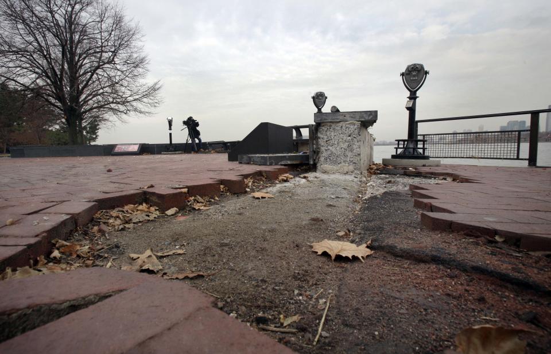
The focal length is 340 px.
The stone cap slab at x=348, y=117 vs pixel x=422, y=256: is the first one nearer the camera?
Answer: no
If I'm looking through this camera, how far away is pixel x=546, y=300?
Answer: 4.4 feet
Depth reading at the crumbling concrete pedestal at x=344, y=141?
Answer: 12.5 feet
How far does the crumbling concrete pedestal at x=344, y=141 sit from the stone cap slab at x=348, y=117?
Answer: 0.9 feet
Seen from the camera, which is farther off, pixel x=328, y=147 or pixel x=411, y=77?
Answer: pixel x=411, y=77
